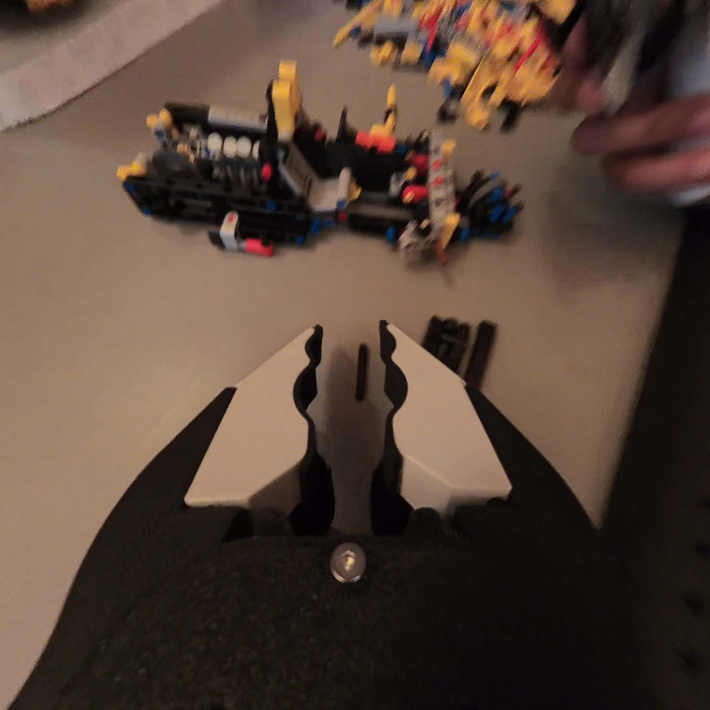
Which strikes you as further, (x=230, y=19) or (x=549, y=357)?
(x=230, y=19)

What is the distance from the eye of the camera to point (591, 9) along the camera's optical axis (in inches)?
4.39

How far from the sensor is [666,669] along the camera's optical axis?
0.114 meters

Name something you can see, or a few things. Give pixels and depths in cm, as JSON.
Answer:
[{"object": "thin black rod", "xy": [361, 370], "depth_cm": 16.5}, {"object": "grey table", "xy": [115, 345], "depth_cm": 16.3}, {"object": "blurred yellow brick assembly", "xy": [481, 58], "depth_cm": 24.2}, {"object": "black brick-built chassis", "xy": [307, 181], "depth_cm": 17.9}]

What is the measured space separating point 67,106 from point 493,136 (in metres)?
0.324

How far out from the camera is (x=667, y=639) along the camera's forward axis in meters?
0.118

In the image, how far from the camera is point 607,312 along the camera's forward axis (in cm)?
19.2

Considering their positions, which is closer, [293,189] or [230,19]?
[293,189]

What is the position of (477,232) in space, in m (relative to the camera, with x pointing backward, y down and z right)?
(-0.200, -0.082, 0.082)

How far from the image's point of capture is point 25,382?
0.153 m

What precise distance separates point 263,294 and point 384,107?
193mm

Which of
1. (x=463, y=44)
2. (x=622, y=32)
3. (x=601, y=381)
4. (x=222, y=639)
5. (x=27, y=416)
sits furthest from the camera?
(x=463, y=44)

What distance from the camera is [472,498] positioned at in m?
0.064

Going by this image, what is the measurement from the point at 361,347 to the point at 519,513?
0.119 m

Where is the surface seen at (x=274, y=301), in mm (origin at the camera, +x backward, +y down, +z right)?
(-178, -32, -48)

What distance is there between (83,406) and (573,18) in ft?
0.983

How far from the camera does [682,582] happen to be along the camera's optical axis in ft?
0.411

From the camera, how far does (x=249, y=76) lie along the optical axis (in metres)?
0.243
